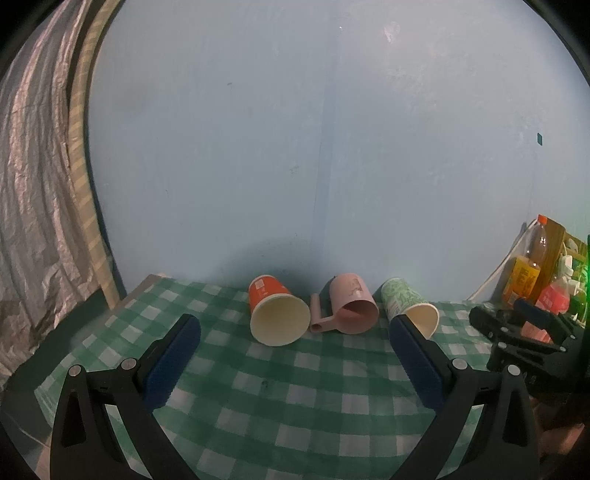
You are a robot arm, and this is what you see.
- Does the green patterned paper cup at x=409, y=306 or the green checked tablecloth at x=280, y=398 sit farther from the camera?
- The green patterned paper cup
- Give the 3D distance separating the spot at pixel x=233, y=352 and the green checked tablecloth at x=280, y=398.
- 10.0 centimetres
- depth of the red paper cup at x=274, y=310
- 31.2 centimetres
